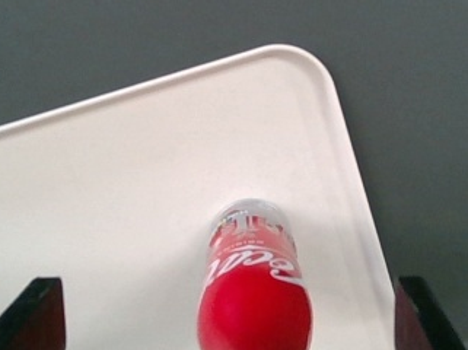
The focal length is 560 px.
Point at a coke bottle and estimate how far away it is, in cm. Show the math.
Pixel: (255, 295)
Endpoints: (197, 325), (311, 325)
Apparent span = 311 - 197 = 114 px
Real span ≈ 4.2 cm
Distance = focal length * real span / apparent span = 560 * 4.2 / 114 = 20.6 cm
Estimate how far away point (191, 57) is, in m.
0.340
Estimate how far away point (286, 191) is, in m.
0.350
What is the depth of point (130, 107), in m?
0.338
